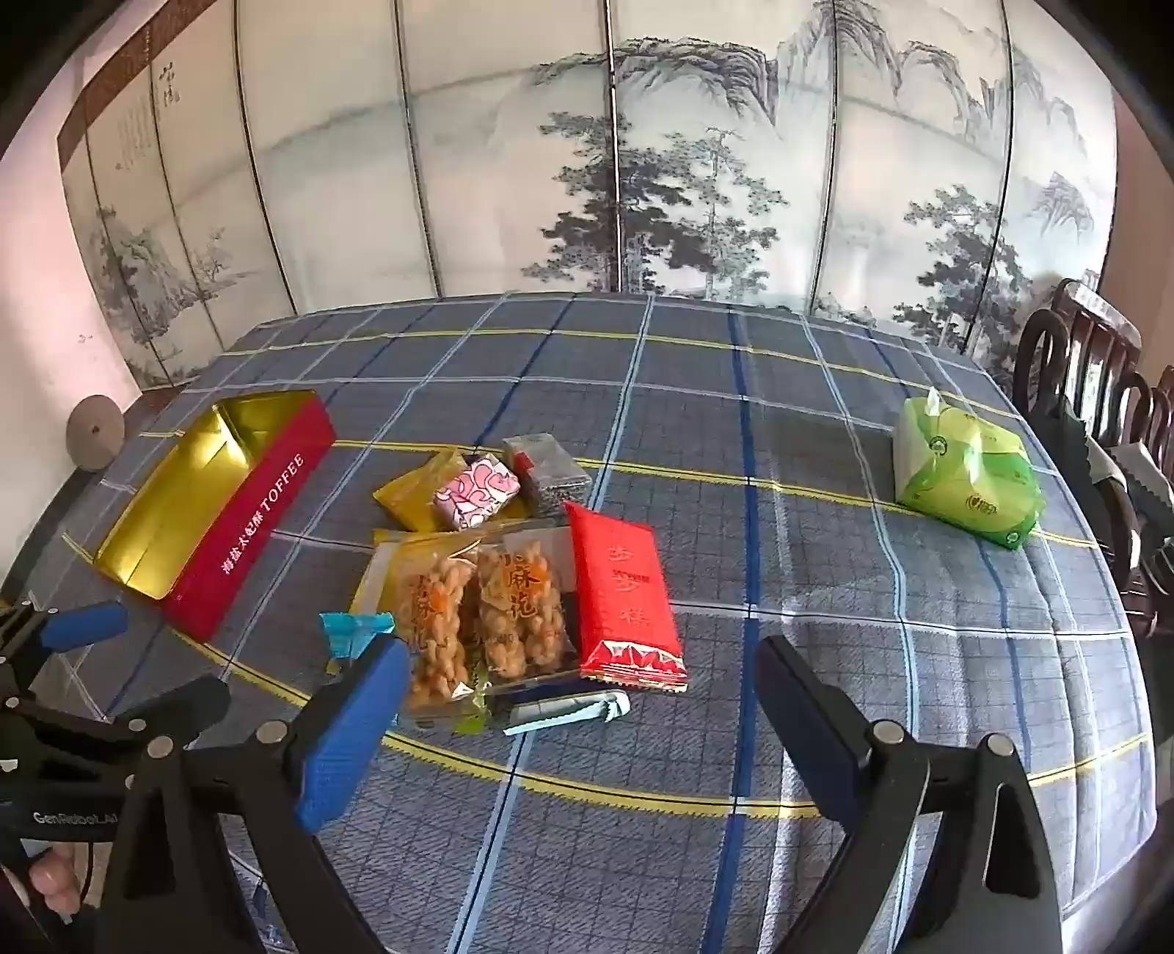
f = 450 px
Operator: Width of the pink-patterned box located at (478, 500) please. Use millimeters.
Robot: 33 millimeters or so.
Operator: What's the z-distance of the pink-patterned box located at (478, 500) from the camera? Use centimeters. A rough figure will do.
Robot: 26 centimeters.
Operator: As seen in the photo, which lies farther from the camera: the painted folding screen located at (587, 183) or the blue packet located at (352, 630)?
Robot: That would be the painted folding screen.
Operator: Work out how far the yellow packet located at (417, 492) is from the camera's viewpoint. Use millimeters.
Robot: About 290 millimeters from the camera.
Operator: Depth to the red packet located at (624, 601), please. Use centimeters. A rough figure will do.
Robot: Maybe 22 centimeters.
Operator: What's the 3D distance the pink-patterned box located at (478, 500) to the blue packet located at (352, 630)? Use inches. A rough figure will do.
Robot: Estimated: 4 inches.
